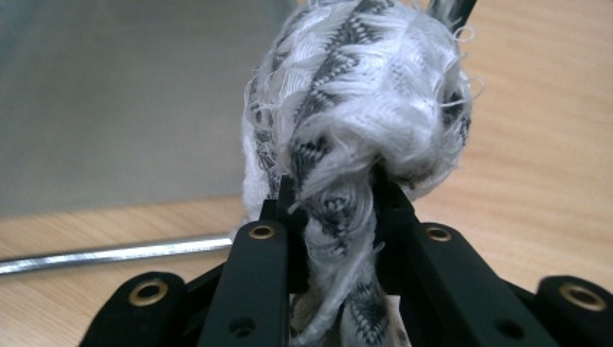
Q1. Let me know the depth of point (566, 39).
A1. 29.7 cm

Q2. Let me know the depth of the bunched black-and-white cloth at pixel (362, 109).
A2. 6.7 cm

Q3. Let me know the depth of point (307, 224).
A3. 7.8 cm

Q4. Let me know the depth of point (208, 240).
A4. 15.8 cm

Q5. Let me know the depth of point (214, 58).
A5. 24.4 cm

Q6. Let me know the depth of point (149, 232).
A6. 15.8 cm

